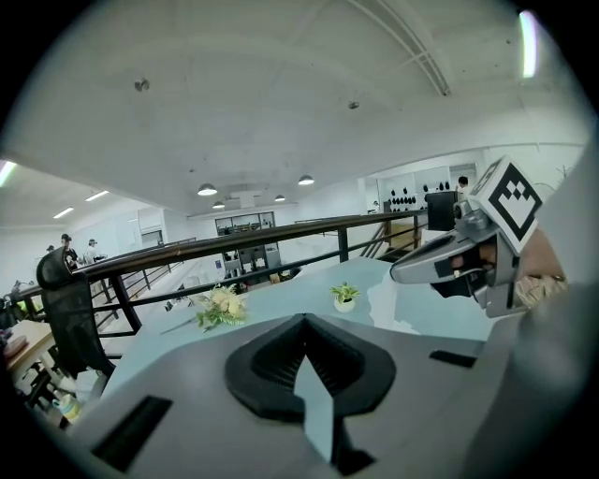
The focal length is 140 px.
Need depth of the spot at pixel (304, 157) from the camera. In meters, please. Digits only. Answer: 4.63
Where along the depth axis is the spot at pixel (422, 180), counting from the camera, in meters? Digits only. Answer: 3.57
Between the spot at pixel (209, 163) and the spot at pixel (281, 294), what's closest to the camera? Answer: spot at pixel (281, 294)
What's the distance from my viewpoint to the spot at pixel (242, 307), in meters? Digits only. Answer: 0.42
Say the depth of the spot at pixel (183, 143). In meters, please. Digits only. Answer: 2.46
I'd like the distance from the camera to the spot at pixel (335, 148). In meters, please. Digits only. Answer: 4.15
What's the as-the-crow-flies distance from the spot at pixel (422, 180) to the spot at pixel (281, 294), in meters? Digits only. Answer: 5.54
